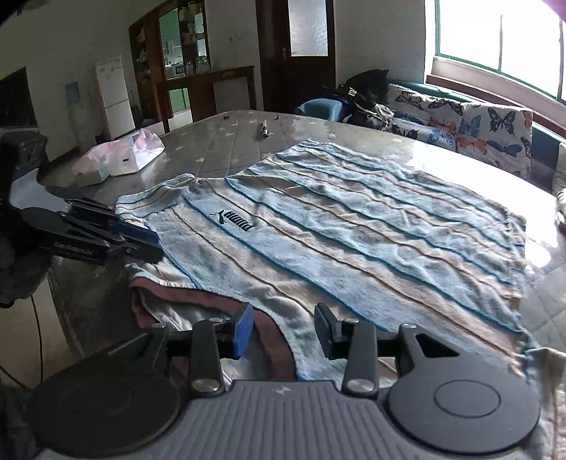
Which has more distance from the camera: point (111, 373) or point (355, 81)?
Point (355, 81).
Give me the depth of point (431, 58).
About 1.60 m.
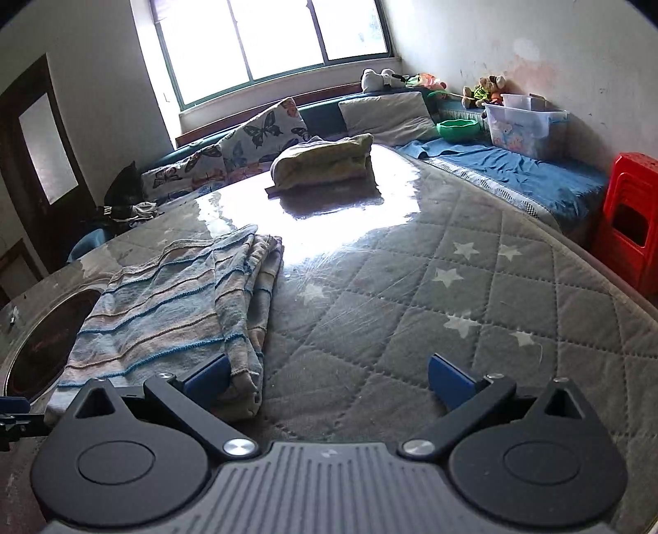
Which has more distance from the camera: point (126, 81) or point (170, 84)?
Point (170, 84).
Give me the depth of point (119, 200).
About 1.60 m.
